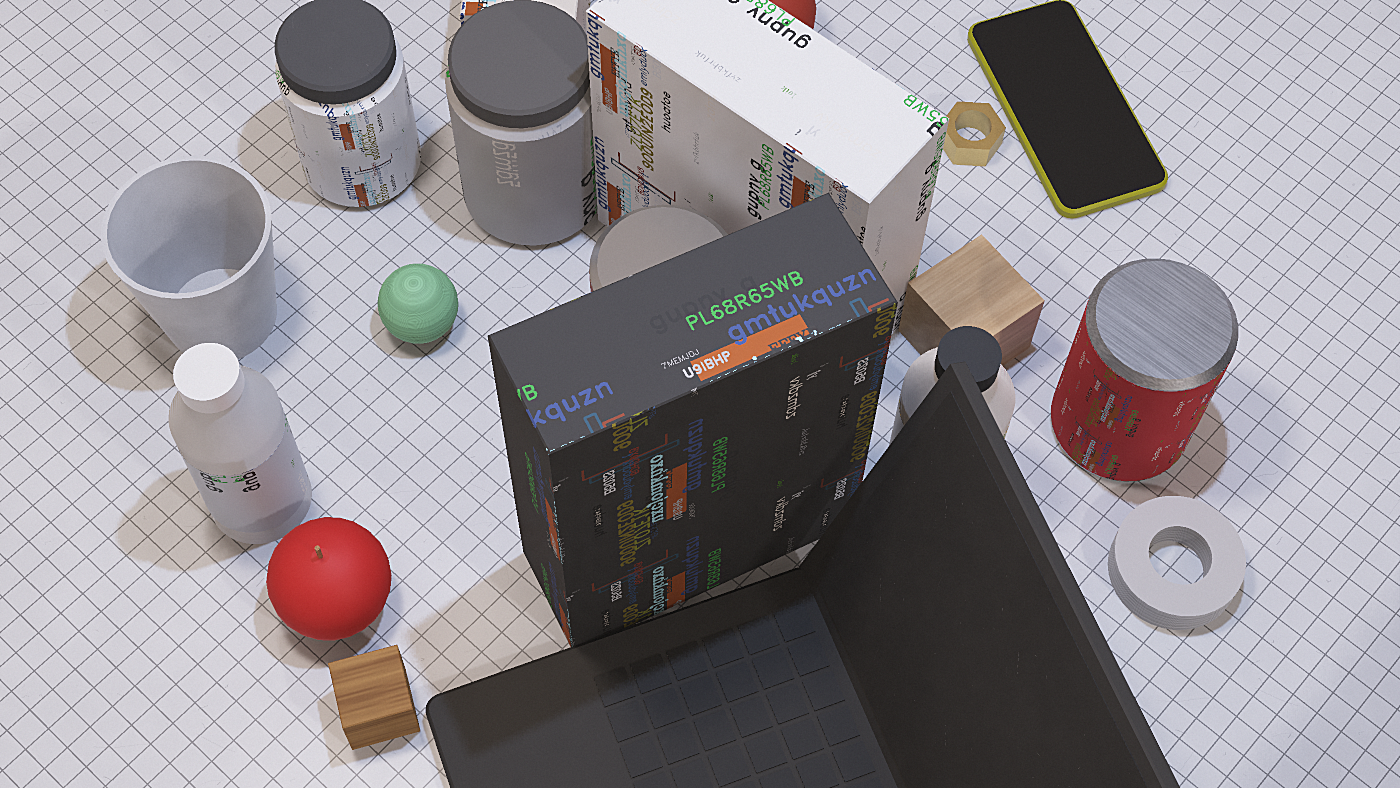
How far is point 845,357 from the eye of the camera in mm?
857

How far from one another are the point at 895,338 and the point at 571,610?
253 mm

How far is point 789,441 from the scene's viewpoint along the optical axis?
2.970ft

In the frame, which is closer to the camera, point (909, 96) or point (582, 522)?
point (582, 522)

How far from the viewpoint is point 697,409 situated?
831mm

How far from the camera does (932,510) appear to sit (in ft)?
2.942

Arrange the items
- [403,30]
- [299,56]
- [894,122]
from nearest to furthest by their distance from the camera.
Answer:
[894,122] → [299,56] → [403,30]

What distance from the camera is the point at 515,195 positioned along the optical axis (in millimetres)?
1062

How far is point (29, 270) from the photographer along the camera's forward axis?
110.1cm

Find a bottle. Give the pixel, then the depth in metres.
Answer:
(238, 446), 0.939 metres

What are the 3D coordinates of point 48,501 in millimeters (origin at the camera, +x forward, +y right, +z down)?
(1036, -337, 56)

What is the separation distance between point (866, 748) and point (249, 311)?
0.386m

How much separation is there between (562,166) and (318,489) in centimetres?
21.1

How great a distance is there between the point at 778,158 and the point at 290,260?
0.316m

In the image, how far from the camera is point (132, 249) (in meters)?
1.038

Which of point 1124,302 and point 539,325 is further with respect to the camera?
point 1124,302

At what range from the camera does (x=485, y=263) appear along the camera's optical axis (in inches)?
43.56

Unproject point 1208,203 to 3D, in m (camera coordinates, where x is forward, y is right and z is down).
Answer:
(1.131, 0.287, -0.108)
